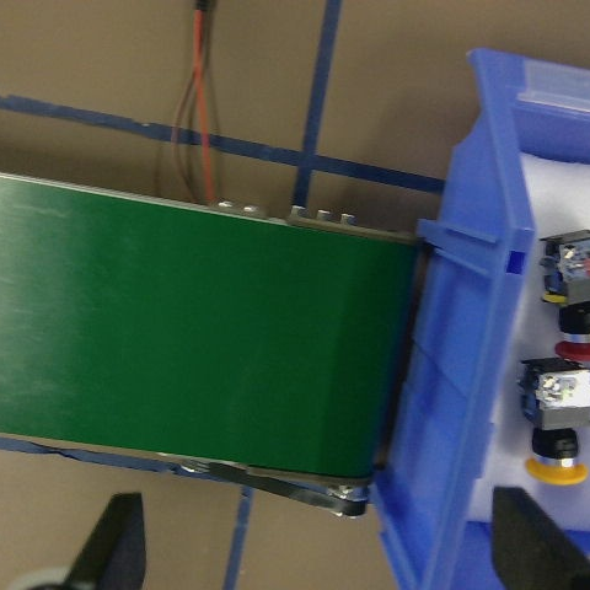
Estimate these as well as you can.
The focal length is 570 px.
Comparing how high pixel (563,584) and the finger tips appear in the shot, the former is lower.
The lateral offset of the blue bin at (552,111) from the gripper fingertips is 14.2 cm right.
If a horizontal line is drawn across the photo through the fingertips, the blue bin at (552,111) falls above it.
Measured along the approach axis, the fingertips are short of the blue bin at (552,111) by 17.2 cm.
